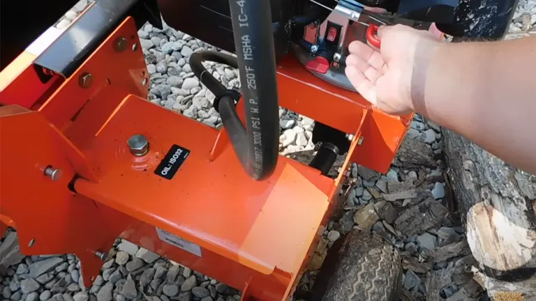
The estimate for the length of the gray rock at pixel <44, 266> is 0.055 m.
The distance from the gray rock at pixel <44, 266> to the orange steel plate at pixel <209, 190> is 0.385 m.
